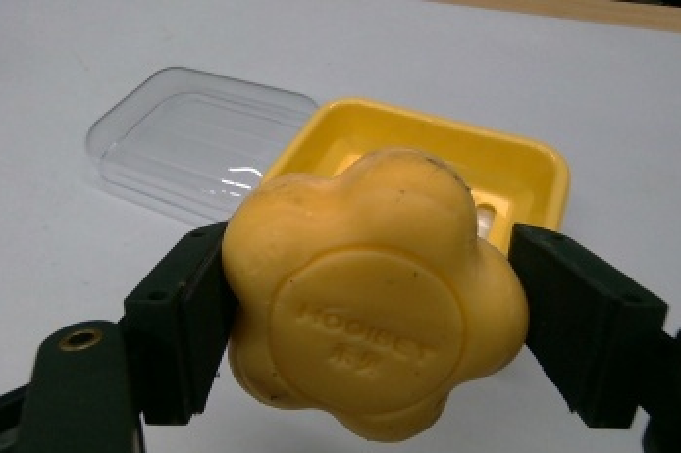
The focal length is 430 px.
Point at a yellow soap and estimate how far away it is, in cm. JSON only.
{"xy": [383, 316], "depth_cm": 7.3}
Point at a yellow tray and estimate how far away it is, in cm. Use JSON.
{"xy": [513, 171], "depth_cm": 21.3}
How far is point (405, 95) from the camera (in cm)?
29.1
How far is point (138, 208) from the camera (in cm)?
24.3
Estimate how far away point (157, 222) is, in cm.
23.6
